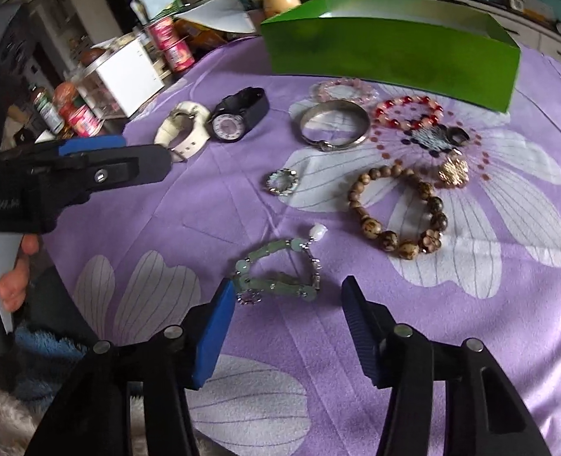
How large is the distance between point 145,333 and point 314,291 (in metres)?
0.114

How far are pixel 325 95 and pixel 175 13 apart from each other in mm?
611

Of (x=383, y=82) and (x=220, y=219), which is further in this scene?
(x=383, y=82)

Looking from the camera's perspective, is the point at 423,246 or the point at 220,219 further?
the point at 220,219

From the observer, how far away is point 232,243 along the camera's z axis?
16.2 centimetres

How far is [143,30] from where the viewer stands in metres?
0.450

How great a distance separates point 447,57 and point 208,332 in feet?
0.870

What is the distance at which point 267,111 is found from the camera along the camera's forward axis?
0.734 ft

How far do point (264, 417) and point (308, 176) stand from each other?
15.3cm

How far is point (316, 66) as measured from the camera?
0.240 metres

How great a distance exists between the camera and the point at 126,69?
0.321 m

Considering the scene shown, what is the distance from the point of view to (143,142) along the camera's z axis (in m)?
0.279

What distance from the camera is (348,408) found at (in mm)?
94

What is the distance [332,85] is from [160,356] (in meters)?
0.270

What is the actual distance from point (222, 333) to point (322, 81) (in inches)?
10.32

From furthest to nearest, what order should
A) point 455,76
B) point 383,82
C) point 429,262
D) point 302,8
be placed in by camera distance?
point 302,8, point 383,82, point 455,76, point 429,262

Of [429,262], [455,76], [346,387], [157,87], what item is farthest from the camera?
[157,87]

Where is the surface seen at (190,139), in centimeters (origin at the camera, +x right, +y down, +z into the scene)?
(-8.2, -7.8, 20.9)

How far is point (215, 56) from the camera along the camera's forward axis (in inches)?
15.58

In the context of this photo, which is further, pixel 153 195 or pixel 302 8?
pixel 302 8

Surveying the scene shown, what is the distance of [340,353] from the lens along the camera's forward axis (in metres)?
0.111

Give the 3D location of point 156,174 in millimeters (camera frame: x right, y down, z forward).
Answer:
(-60, -25, 110)

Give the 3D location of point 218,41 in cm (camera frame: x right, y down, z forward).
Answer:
(-13.2, -38.4, 41.2)
